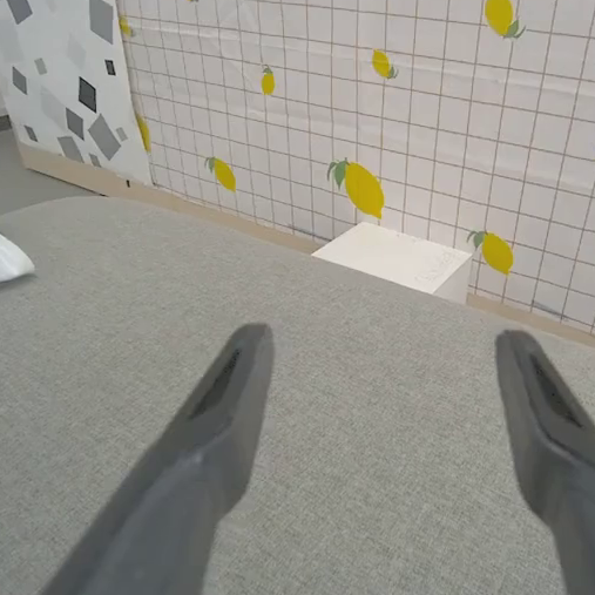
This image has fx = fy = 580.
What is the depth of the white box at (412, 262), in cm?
98.9
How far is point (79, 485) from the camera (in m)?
0.266
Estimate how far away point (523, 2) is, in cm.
75.5
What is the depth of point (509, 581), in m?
0.231
